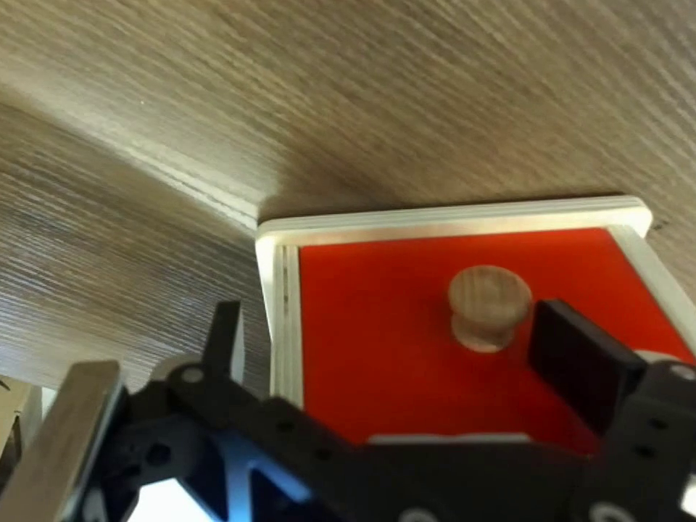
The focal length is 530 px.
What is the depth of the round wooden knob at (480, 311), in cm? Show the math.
Physical size: about 2.8 cm
Edge pixels: (460, 344), (508, 269)
Size in the image = sqrt((508 - 460)^2 + (344 - 269)^2) = 89 px
Distance = focal length * physical size / size in the image = 530 * 2.8 / 89 = 16.7 cm
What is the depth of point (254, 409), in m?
0.095
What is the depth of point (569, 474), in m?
0.087
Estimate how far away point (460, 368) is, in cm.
16.4
